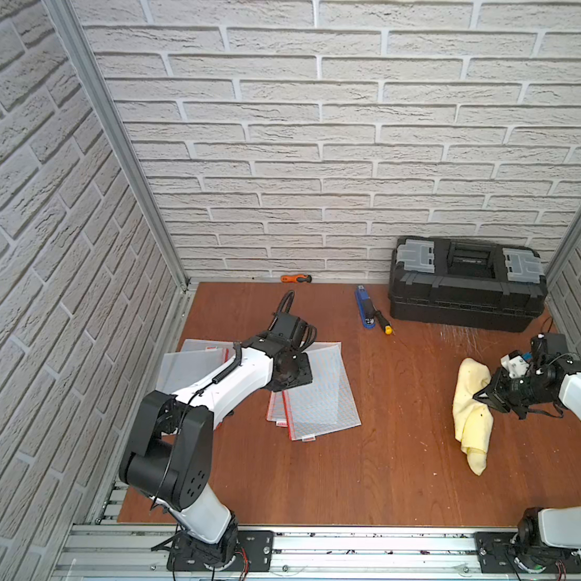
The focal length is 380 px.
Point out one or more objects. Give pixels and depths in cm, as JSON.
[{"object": "black yellow screwdriver", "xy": [387, 328], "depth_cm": 108.5}, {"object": "black plastic toolbox", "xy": [487, 288], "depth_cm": 98.7}, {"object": "blue tool", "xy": [368, 314], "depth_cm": 109.1}]
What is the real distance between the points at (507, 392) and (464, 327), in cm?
37.4
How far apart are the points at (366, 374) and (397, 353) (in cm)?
11.0
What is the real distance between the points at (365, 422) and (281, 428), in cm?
20.4
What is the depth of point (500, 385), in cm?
77.5
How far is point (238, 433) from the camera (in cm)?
91.2
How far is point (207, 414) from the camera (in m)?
0.471
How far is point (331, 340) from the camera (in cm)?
108.6
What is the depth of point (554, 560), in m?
0.692
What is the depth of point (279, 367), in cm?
66.6
